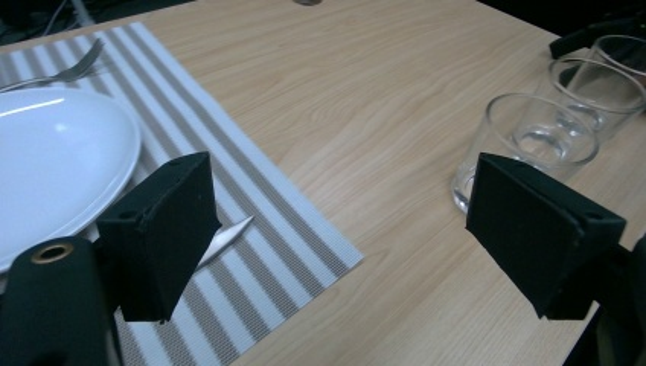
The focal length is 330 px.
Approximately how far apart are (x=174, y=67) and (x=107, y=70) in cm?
7.3

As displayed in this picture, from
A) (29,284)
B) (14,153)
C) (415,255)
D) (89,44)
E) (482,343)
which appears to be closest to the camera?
(29,284)

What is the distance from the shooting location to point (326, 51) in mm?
433

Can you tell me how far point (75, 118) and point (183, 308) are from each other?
0.226 metres

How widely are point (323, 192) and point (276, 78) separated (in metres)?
0.176

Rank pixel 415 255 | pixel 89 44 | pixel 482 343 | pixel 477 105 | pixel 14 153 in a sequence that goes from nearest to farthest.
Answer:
pixel 482 343 → pixel 415 255 → pixel 14 153 → pixel 477 105 → pixel 89 44

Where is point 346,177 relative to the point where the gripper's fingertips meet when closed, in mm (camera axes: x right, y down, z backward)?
(16, 0, -189)

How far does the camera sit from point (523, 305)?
23.3 centimetres

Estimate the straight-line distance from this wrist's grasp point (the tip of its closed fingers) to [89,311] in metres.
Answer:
0.074

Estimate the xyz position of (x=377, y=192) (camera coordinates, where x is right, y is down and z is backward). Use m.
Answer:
(0.047, 0.008, -0.288)

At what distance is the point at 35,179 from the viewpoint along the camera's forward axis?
27.1cm

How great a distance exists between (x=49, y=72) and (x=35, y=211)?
20.6 centimetres

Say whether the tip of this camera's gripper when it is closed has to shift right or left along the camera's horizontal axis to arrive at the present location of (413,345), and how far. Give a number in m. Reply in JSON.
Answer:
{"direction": "right", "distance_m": 0.053}

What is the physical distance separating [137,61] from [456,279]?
41.2 cm

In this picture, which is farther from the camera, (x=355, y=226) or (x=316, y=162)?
(x=316, y=162)

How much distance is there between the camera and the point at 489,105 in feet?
0.782

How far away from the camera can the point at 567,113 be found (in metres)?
0.240

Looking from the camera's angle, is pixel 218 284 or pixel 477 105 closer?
pixel 218 284

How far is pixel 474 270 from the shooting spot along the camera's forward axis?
0.812 feet

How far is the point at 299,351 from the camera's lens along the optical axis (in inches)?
8.09

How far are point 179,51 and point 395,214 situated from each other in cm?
33.5

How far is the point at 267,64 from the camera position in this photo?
40.4 cm

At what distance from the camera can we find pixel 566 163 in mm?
201

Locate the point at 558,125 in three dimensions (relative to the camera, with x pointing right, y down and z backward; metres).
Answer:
(0.177, -0.043, -0.247)

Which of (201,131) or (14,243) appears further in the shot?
(201,131)

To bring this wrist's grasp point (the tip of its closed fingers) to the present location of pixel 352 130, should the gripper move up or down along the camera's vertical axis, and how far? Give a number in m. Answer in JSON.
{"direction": "up", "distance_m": 0.049}

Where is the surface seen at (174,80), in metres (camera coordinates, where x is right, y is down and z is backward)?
(-0.169, -0.117, -0.373)
